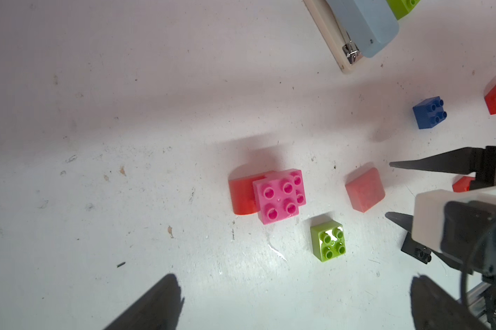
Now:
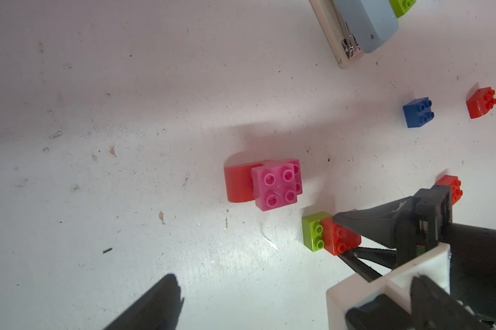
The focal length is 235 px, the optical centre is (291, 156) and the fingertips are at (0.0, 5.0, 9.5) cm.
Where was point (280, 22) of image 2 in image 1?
[279, 34]
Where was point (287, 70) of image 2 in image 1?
[288, 80]
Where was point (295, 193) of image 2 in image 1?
[296, 205]
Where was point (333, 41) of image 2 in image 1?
[334, 48]
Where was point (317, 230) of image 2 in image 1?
[325, 240]
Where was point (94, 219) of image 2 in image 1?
[108, 235]
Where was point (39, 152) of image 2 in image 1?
[57, 175]
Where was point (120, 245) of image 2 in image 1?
[132, 259]
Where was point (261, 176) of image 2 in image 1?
[261, 190]
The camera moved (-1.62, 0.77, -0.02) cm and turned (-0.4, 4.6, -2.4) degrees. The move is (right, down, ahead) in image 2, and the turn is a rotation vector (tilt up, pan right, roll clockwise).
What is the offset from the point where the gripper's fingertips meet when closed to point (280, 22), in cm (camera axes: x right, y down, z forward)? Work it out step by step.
In image 1: (279, 34)
Lens distortion: small
Corrected for the turn = (279, 34) rotated by (0.4, -4.6, 2.4) degrees = (265, 30)
Disparity in x = 265 - 280 = -15 px
Pixels from centre = 265 - 291 = -26 px
Depth = (focal length * move right - pixels from centre * move ahead) / disparity = (235 * (-1.62) - (-26) * (-0.02)) / (-15) = (-380.7 - 0.52) / (-15) = -381.22 / (-15) = 25.4 cm
Right of the camera ~ -1.2 cm
Down from the camera ~ -13.5 cm
From the fingertips = (right, down, depth) - fingertips = (-1.2, -13.5, 25.4) - (0.0, 5.0, 9.5) = (-1.2, -18.5, 15.9) cm
Between the fingers? no
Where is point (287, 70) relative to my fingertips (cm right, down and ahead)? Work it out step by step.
In image 1: (288, 80)
Lens distortion: small
Corrected for the turn = (288, 80) rotated by (0.4, -4.6, 2.4) degrees = (272, 77)
Disparity in x = 272 - 287 = -15 px
Pixels from centre = 272 - 291 = -19 px
Depth = (focal length * move right - pixels from centre * move ahead) / disparity = (235 * (-1.62) - (-19) * (-0.02)) / (-15) = (-380.7 - 0.38) / (-15) = -381.08 / (-15) = 25.4 cm
Right of the camera ~ -0.4 cm
Down from the camera ~ -8.7 cm
From the fingertips = (right, down, depth) - fingertips = (-0.4, -8.7, 25.4) - (0.0, 5.0, 9.5) = (-0.4, -13.7, 15.9) cm
Between the fingers? no
